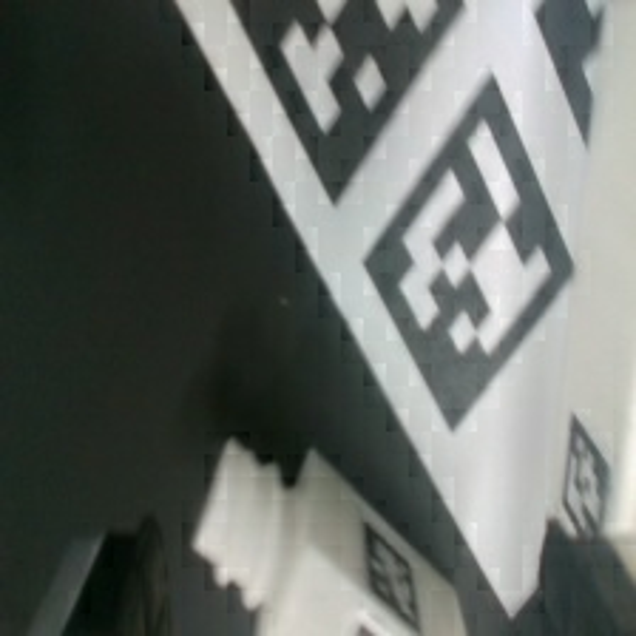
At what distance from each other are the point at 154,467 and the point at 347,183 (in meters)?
0.085

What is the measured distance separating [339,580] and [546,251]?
0.087 meters

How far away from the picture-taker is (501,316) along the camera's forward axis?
146 millimetres

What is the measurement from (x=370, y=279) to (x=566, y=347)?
0.067 m

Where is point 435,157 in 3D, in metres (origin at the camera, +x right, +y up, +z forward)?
(0.034, 0.026, 0.136)

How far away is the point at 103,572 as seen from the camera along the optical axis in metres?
0.070

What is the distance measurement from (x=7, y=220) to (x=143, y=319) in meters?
0.043

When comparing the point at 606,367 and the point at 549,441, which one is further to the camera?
the point at 549,441

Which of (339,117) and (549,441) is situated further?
(549,441)

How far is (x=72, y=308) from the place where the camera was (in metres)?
0.142

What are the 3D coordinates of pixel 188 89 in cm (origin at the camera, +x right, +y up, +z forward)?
(-3.9, 3.6, 13.0)

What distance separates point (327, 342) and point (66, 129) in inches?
3.37

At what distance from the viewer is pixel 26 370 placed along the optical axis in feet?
0.479

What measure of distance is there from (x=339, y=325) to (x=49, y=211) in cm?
9.1

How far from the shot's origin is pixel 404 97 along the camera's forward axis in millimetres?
132

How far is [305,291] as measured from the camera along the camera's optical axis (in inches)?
5.63

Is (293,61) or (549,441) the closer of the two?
(293,61)

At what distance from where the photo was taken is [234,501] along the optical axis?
0.137 metres

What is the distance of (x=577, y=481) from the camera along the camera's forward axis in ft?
0.471

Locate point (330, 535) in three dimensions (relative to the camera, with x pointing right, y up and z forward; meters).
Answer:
(0.003, -0.038, 0.138)

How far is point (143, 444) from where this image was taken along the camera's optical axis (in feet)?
0.499
